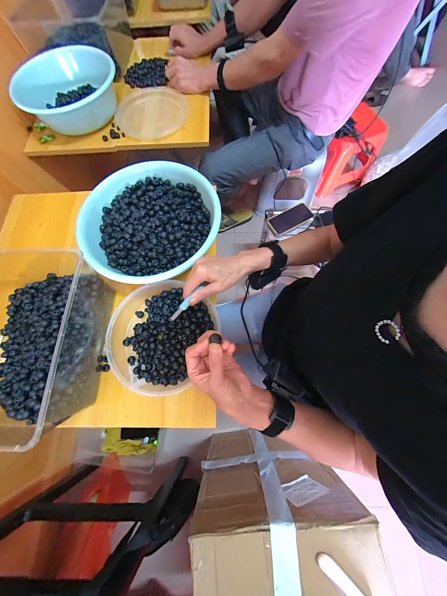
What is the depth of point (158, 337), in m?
0.39
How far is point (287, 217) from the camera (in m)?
0.72
